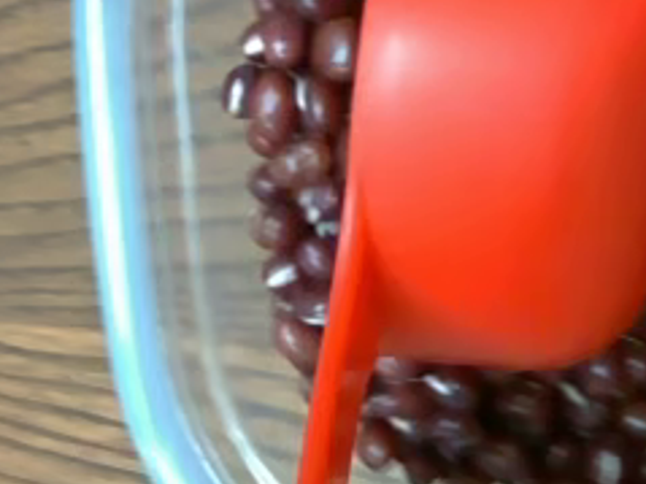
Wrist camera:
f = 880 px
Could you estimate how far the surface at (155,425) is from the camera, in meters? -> 0.108 m
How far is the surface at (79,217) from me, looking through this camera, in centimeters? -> 20.8 cm
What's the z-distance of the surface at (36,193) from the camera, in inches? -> 8.4 in
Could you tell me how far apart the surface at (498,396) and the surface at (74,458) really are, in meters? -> 0.139 m
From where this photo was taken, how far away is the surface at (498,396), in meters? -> 0.115 m
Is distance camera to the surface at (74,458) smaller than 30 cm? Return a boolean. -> True
